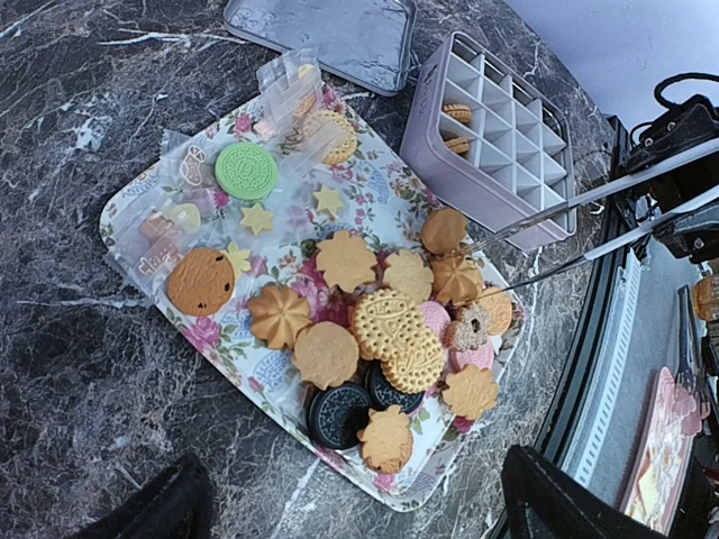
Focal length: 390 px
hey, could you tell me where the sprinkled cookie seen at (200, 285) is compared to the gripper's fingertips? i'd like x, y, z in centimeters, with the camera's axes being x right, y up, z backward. -9.2, 4.5, -12.9
